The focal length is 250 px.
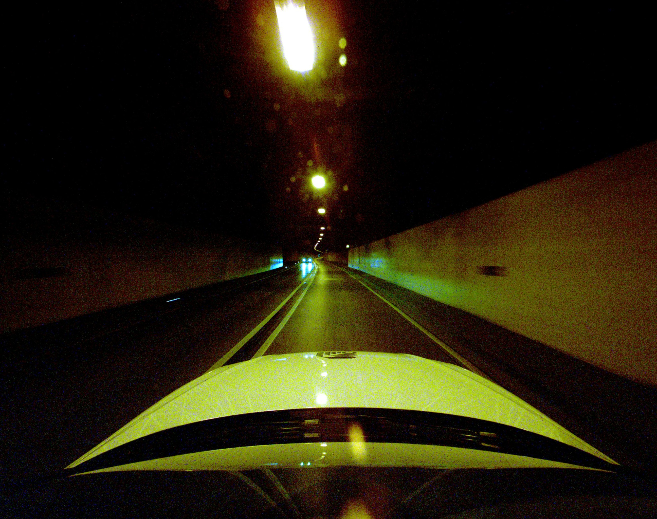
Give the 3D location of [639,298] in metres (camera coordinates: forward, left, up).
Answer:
(2.72, -3.39, -0.44)

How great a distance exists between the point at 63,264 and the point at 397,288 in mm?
10362

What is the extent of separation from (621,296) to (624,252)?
515 millimetres

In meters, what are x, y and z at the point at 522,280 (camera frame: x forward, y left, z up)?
(4.42, -3.41, -0.40)

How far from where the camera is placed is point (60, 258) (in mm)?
5598

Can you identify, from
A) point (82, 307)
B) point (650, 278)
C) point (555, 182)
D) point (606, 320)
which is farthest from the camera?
point (82, 307)

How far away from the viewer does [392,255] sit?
1336cm

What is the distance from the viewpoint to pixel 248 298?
30.4 feet

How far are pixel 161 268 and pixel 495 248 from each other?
1039cm

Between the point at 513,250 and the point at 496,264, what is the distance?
0.59m

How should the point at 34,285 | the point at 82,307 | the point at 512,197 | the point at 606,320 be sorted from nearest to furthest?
the point at 606,320, the point at 512,197, the point at 34,285, the point at 82,307

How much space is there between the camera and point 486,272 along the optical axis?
5.49 m

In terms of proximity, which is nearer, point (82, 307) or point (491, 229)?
point (491, 229)

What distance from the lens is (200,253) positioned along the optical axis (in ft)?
38.5

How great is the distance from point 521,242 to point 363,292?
22.4ft

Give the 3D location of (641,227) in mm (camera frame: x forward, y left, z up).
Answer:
(2698, -3389, 328)

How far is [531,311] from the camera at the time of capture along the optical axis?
4210mm

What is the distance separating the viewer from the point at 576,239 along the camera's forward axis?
3.44m

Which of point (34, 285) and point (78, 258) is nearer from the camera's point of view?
point (34, 285)

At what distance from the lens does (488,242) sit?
5404mm

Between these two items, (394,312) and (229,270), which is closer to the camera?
(394,312)

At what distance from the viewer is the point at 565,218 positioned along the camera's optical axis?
3600mm

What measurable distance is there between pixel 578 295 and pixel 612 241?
0.82 m
